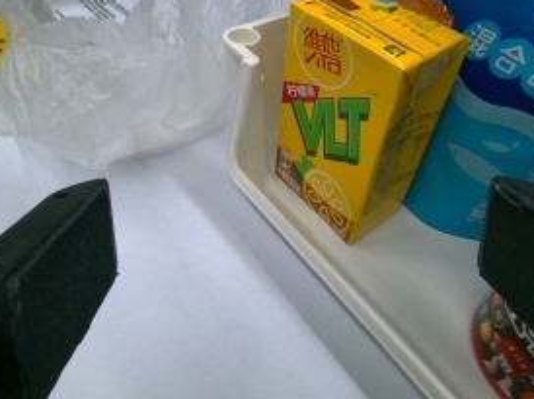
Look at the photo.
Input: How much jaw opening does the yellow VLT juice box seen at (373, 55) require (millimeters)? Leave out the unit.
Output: 73
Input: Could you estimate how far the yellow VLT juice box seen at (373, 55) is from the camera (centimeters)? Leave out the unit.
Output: 15.6
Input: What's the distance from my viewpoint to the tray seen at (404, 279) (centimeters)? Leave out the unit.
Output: 21.0
